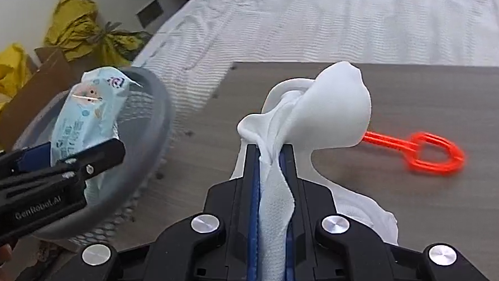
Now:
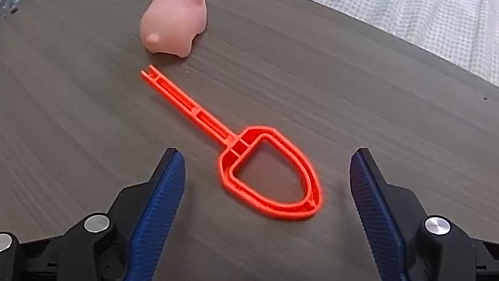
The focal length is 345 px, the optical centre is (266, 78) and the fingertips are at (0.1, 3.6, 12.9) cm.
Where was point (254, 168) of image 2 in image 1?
[422, 156]
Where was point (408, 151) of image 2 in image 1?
[491, 119]
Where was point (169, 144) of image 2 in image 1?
[370, 166]
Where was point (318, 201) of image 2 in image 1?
[461, 158]
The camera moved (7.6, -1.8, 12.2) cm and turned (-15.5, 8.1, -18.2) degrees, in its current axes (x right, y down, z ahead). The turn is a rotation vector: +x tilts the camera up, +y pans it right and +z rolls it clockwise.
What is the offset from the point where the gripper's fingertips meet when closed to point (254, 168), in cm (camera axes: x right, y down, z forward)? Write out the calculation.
Match in image 1: (422, 156)
Lens distortion: too large to triangulate
Depth ≈ 14.8 cm
Right of the camera = (x - centre x) · depth / focal length = (254 - 266) · 14.8 / 345 = -0.5 cm
Down from the camera = (y - centre y) · depth / focal length = (168 - 78) · 14.8 / 345 = 3.9 cm
Offset = (right, down, depth) - fingertips = (-0.5, 3.9, 14.8) - (0.1, 3.6, 12.9) = (-0.6, 0.3, 1.9) cm
Between the fingers? no
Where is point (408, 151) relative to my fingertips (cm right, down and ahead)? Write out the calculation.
Match in image 1: (491, 119)
Lens distortion: too large to triangulate
Depth ≈ 15.0 cm
Right of the camera ≈ 6.7 cm
Down from the camera ≈ 3.4 cm
Offset = (right, down, depth) - fingertips = (6.7, 3.4, 15.0) - (0.1, 3.6, 12.9) = (6.6, -0.2, 2.1) cm
Between the fingers? no
